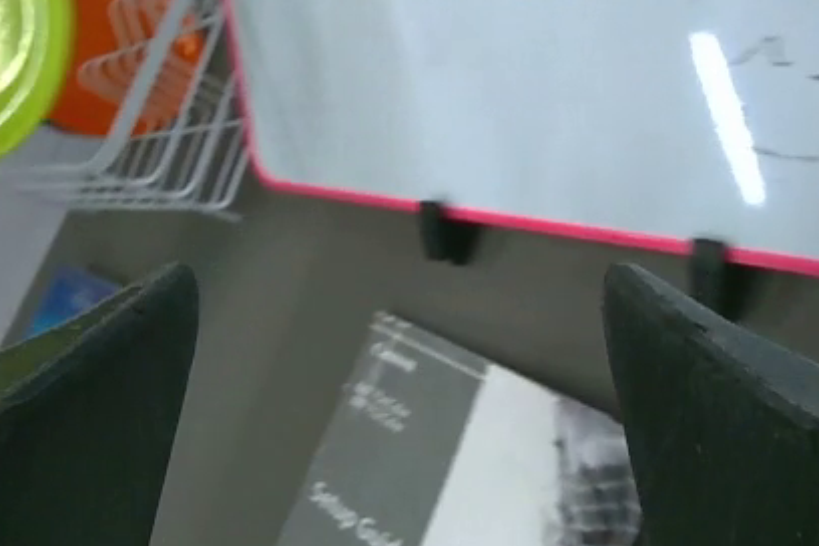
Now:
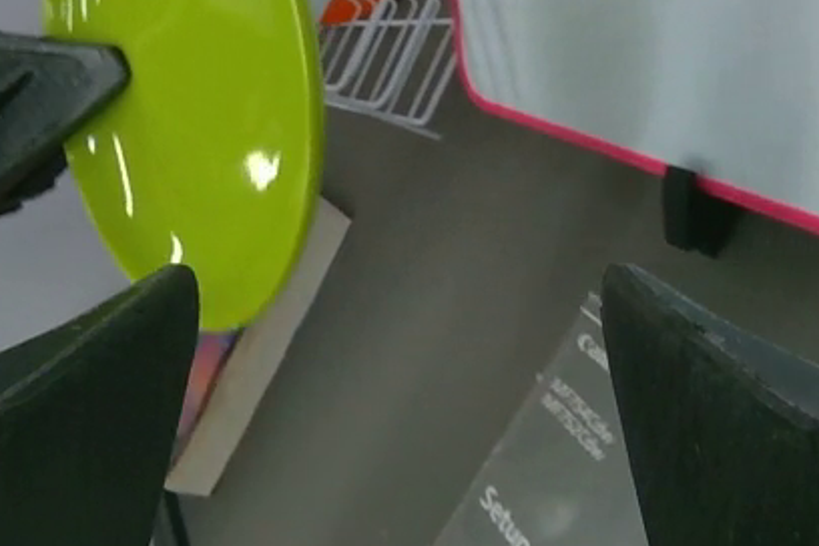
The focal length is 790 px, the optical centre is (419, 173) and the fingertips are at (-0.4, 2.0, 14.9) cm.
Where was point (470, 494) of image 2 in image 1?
[301, 496]
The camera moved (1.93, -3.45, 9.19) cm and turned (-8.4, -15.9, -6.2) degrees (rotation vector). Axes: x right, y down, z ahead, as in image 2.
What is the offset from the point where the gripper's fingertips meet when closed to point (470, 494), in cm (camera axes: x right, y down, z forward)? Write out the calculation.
Match in image 1: (301, 496)
Lens distortion: small
Corrected for the turn = (301, 496) rotated by (8.4, 15.9, 6.2) degrees = (496, 363)
Parallax in y = 363 − 494 = -131 px
Pixels from centre = 363 − 173 = 190 px
Depth = (focal length × move down − pixels from centre × move ahead) ÷ parallax = (790 × (-3.45) − 190 × 9.19) ÷ (-131) = (-2725.5 − 1746.1) ÷ (-131) = -4471.6 ÷ (-131) = 34.1 cm
Right of the camera = (x − centre x) × depth ÷ focal length = (470 − 419) × 34.1 ÷ 790 = 2.2 cm
Down from the camera = (y − centre y) × depth ÷ focal length = (494 − 173) × 34.1 ÷ 790 = 13.9 cm
Offset = (right, down, depth) − fingertips = (2.2, 13.9, 34.1) − (-0.4, 2.0, 14.9) = (2.6, 11.9, 19.2) cm
Would the fingertips close on that exact spot? no
